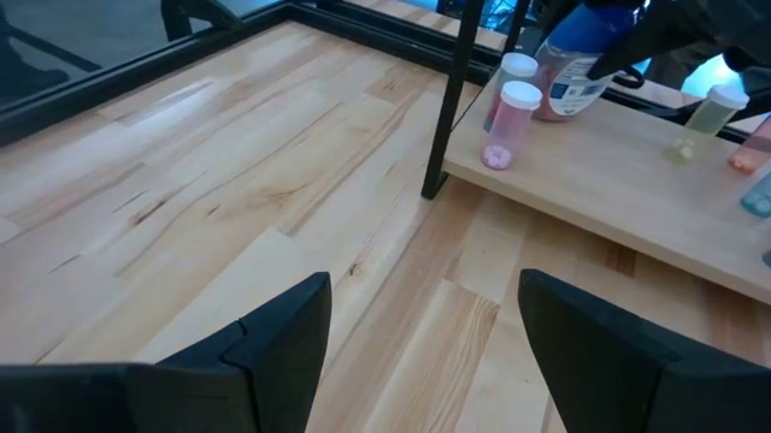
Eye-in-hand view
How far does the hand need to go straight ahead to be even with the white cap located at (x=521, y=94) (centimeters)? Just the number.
17.6
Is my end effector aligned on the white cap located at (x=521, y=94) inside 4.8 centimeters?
no
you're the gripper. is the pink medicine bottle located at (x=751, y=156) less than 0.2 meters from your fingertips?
no
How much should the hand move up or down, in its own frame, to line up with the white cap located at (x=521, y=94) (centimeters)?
4.6 up
